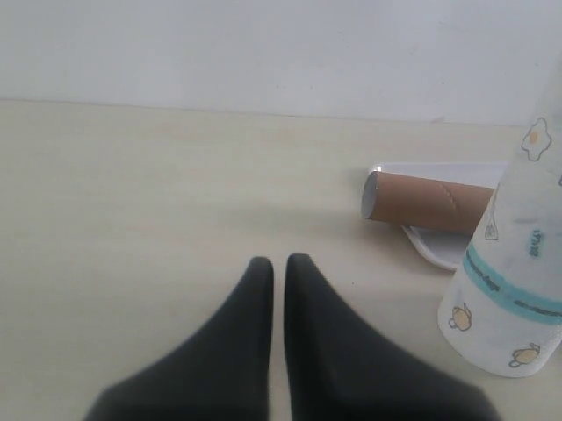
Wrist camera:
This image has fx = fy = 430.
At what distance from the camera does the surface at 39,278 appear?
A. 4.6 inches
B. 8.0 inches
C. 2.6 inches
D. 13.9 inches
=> D
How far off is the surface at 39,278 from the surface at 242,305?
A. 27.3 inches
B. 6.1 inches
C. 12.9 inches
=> C
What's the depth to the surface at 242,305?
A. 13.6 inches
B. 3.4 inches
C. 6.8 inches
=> B
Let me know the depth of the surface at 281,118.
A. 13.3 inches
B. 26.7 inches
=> B
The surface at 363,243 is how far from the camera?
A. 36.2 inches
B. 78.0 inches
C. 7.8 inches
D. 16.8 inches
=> D
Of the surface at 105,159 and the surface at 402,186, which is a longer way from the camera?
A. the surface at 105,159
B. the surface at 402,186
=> A
